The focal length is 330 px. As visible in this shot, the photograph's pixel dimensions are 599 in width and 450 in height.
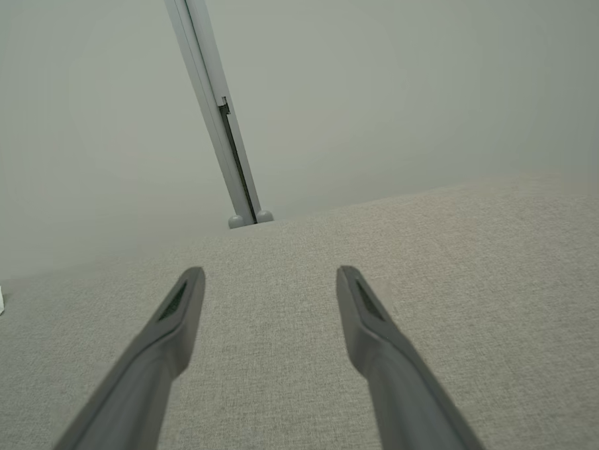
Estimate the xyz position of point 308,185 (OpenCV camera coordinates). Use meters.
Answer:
(0.018, -0.092, 0.800)

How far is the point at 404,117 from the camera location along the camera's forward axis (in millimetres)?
740

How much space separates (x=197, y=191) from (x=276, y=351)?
616mm

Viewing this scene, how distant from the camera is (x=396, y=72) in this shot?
0.698 metres

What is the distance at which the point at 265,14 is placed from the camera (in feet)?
2.076

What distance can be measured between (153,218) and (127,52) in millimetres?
368

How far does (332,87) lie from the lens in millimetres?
702

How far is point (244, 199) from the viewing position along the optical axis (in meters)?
0.810

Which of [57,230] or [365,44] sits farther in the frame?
[57,230]

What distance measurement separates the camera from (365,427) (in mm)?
185

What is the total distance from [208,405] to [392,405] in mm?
183

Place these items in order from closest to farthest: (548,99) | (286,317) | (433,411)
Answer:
(433,411), (286,317), (548,99)

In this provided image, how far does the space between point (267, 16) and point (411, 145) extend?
39.9 centimetres

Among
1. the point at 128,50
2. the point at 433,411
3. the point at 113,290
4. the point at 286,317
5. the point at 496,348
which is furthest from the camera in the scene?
the point at 128,50

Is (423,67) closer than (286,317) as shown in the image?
No

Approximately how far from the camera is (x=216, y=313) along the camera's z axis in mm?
289

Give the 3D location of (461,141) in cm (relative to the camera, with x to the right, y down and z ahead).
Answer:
(35.4, -18.2, 77.3)

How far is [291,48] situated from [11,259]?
0.923 metres

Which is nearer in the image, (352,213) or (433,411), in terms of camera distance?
(433,411)

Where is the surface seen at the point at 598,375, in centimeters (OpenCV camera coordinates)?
(17.3, 8.7, 19.4)

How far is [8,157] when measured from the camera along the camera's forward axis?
2.316ft

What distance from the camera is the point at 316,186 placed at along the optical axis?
0.802m

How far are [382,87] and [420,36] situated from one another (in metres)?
0.107
